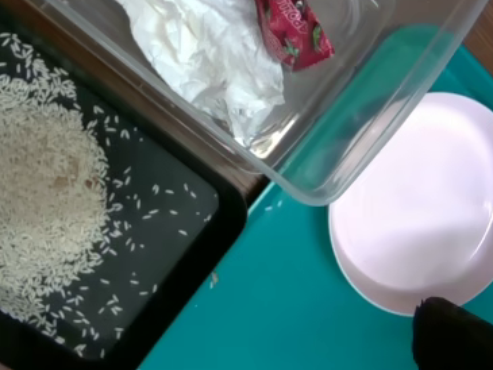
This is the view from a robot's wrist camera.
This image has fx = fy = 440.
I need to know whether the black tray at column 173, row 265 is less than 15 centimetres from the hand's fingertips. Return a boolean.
false
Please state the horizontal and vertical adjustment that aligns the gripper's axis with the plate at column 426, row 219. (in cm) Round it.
Move 19 centimetres right and 14 centimetres down.
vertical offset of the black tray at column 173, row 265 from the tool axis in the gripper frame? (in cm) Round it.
It's 15 centimetres down.
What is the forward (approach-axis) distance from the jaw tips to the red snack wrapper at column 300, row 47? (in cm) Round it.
It's 22 centimetres.
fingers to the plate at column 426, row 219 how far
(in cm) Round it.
It's 34 centimetres.
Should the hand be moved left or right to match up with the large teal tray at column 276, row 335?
Easy: right.
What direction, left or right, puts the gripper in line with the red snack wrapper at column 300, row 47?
The answer is right.
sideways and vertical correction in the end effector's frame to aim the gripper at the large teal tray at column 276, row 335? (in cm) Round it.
Shift 6 centimetres right and 22 centimetres down.
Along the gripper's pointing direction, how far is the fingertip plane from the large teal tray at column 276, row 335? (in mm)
Estimated 193 millimetres.
